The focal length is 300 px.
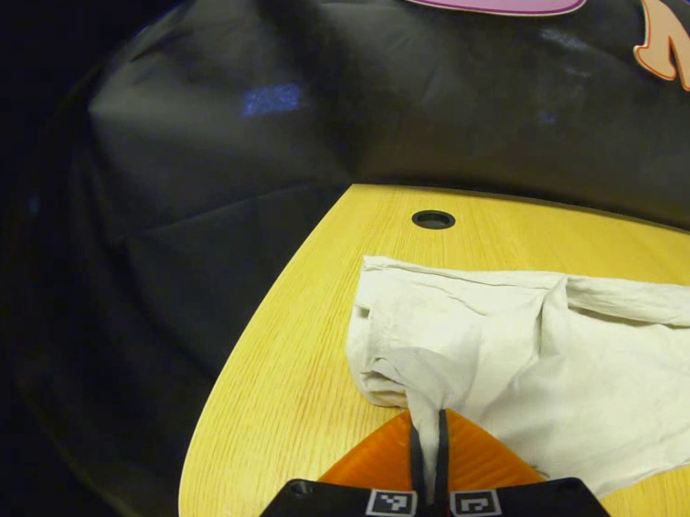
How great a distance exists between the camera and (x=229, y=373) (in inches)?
7.02

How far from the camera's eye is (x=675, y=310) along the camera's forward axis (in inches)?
5.18

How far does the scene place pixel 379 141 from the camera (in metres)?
0.394

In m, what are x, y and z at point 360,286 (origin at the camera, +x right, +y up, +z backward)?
(0.011, -0.022, -0.207)

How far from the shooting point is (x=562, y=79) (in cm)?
24.7

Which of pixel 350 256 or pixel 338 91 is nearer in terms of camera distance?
pixel 350 256

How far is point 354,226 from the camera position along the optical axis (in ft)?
1.127

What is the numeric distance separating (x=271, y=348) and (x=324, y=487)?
0.139 m

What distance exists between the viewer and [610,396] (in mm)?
102

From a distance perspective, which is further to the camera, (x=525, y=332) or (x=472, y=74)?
(x=472, y=74)

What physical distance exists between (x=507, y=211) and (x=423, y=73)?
0.257 metres

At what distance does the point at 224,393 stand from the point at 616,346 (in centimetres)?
28.0

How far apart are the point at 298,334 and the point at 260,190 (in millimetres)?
319

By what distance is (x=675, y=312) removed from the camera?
0.425ft

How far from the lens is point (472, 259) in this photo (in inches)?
10.53

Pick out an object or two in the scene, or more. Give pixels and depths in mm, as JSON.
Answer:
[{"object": "yellow table", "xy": [279, 390], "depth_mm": 164}]

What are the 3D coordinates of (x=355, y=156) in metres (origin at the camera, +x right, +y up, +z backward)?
(0.007, 0.173, -0.419)

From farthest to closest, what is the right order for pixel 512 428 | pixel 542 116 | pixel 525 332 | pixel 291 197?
pixel 291 197 > pixel 542 116 > pixel 525 332 > pixel 512 428
